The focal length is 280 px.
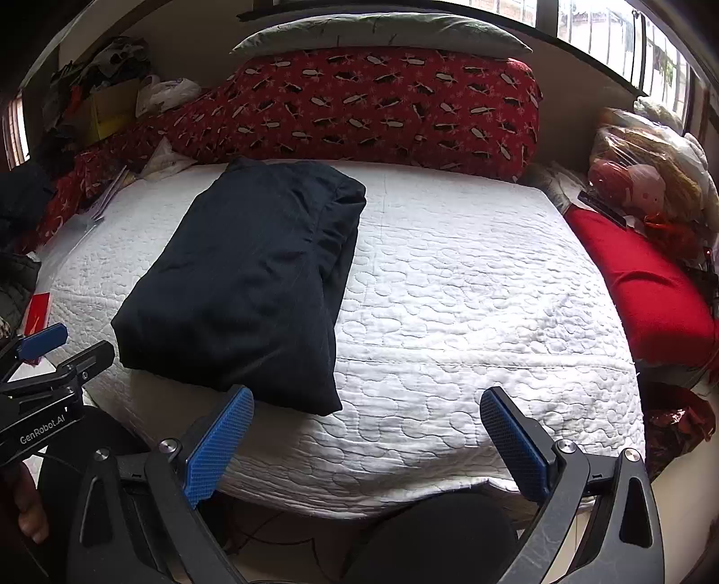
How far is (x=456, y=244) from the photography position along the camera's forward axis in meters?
0.40

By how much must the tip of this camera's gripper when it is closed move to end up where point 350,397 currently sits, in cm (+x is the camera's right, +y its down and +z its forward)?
(-0.9, 4.8, 10.9)

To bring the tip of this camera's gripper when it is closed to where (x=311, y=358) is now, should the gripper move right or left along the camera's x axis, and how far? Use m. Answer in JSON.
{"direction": "left", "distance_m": 0.036}

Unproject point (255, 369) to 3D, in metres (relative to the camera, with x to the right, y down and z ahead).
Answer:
(-0.075, 0.047, 0.185)

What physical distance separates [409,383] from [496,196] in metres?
0.52

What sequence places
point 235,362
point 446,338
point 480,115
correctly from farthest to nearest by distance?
point 480,115
point 446,338
point 235,362

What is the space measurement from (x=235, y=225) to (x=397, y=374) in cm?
24.0

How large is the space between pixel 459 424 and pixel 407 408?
0.168 feet

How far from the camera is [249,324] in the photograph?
8.04 inches

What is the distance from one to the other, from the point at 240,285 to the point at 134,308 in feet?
0.37

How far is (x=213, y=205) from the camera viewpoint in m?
0.32

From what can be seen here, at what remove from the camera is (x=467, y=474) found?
20.8cm

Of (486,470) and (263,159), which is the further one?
(263,159)

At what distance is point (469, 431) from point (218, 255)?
0.30m

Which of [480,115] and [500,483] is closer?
[500,483]

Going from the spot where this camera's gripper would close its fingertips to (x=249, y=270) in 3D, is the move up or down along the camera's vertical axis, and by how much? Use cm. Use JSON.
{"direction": "up", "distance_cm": 6.7}

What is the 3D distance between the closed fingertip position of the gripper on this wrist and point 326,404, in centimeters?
8.3

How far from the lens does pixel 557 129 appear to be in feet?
2.24

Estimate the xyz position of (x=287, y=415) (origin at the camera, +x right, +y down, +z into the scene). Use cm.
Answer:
(-6.3, 9.7, 22.2)

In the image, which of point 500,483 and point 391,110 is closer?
point 500,483

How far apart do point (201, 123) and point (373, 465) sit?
3.242 ft

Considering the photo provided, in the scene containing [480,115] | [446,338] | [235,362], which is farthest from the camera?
[480,115]

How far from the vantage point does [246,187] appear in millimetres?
348

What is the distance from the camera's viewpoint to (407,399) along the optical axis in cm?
23.9

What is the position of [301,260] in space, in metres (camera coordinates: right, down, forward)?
(-0.055, -0.041, 0.256)

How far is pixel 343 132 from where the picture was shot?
660 millimetres

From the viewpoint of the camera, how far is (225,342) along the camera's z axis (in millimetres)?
194
